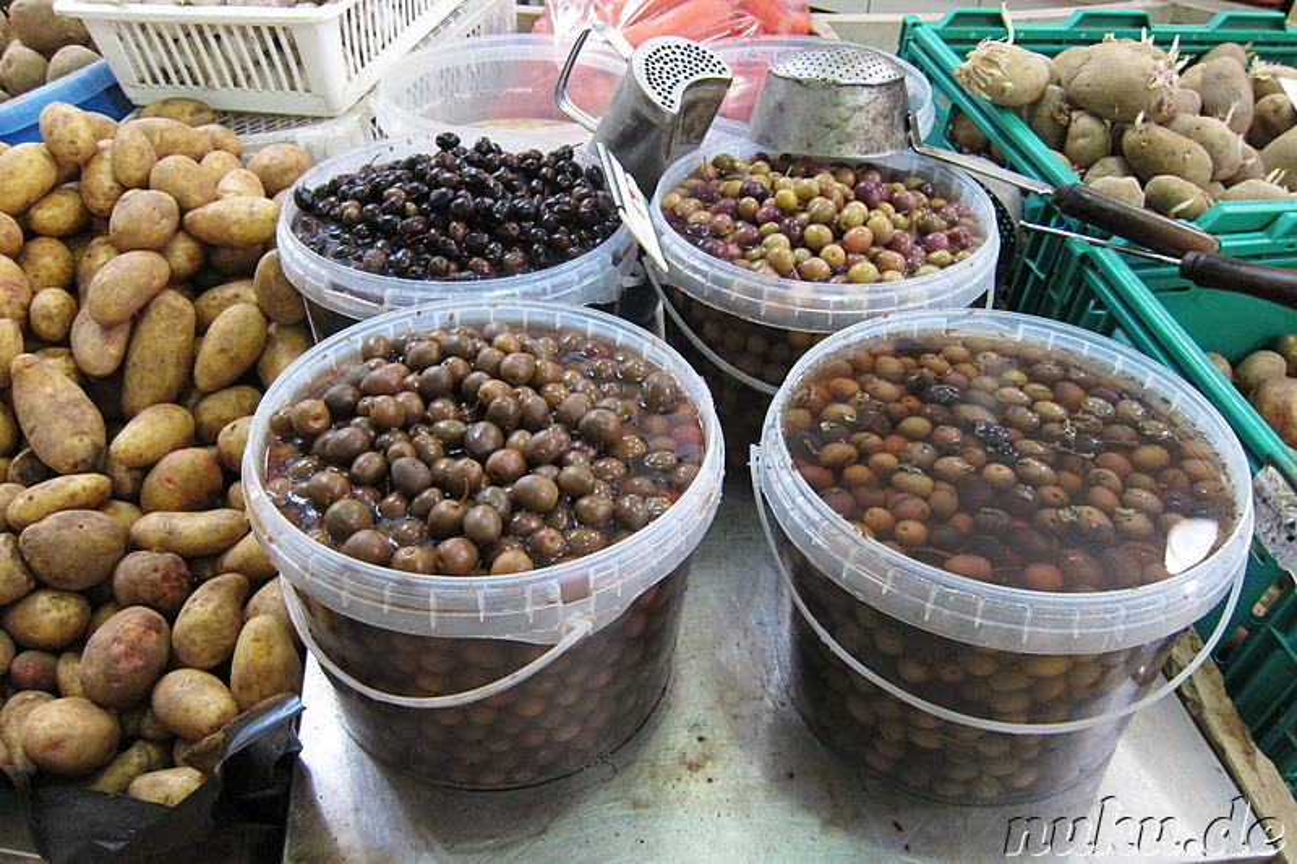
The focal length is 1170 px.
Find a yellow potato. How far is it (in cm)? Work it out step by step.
Location: (158, 354)
Edge pixels: (136, 414), (179, 294)
Apparent size = √((179 − 136)² + (414 − 294)²) = 127 px
Physical size ≈ 9.5 cm
Distance = focal length × physical size / apparent size = 1170 × 9.5 / 127 = 87.5 cm
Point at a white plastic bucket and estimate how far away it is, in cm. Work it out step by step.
Location: (976, 637)
Edge pixels: (826, 739), (1215, 409)
Apparent size = √((1215 − 826)² + (739 − 409)²) = 510 px
Physical size ≈ 26.4 cm
Distance = focal length × physical size / apparent size = 1170 × 26.4 / 510 = 60.6 cm
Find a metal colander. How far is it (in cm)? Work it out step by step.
Location: (832, 104)
Edge pixels: (753, 109), (908, 101)
Apparent size = √((908 − 753)² + (109 − 101)²) = 155 px
Physical size ≈ 11.7 cm
Distance = focal length × physical size / apparent size = 1170 × 11.7 / 155 = 88.3 cm
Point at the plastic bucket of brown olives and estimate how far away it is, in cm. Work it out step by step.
Location: (991, 543)
Edge pixels: (918, 791), (1064, 325)
Apparent size = √((1064 − 918)² + (791 − 325)²) = 488 px
Physical size ≈ 26.0 cm
Distance = focal length × physical size / apparent size = 1170 × 26.0 / 488 = 62.3 cm
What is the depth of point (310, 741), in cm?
70.1
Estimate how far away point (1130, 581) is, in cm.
57.2
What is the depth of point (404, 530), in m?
0.593
